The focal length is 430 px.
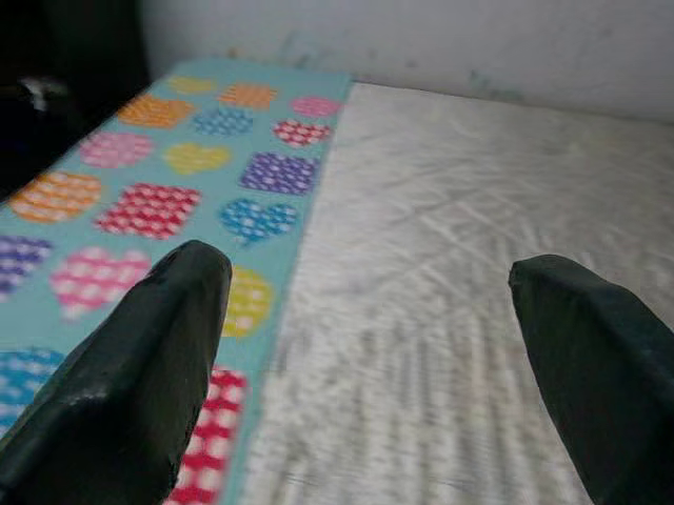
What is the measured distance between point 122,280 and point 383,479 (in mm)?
411

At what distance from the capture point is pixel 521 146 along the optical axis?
1.011m

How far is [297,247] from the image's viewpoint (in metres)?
0.658

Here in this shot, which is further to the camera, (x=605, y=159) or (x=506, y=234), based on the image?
(x=605, y=159)

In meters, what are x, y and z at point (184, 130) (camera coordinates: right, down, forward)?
(-0.318, -0.247, 0.905)

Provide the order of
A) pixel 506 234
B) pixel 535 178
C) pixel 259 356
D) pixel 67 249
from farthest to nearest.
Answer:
pixel 535 178 → pixel 506 234 → pixel 67 249 → pixel 259 356

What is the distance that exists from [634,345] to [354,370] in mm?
450

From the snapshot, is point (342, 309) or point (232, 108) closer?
point (342, 309)

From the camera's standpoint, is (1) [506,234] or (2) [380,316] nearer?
(2) [380,316]

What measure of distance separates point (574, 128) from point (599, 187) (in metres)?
0.321

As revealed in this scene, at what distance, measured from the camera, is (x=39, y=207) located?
67.6cm

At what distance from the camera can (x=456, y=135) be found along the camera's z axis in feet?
3.382

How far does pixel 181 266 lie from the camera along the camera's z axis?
8.2cm

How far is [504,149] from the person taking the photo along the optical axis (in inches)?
38.84

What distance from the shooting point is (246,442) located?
421 millimetres

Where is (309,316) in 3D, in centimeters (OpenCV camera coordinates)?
(-3.5, 8.8, 55.4)

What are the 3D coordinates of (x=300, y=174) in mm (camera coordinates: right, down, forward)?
(-67, -141, 822)

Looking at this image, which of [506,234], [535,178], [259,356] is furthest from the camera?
[535,178]

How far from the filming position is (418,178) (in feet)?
2.802

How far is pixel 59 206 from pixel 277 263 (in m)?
0.371

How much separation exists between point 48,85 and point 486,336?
1.101 m

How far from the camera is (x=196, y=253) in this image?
0.090 metres

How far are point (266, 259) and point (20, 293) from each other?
0.313 meters
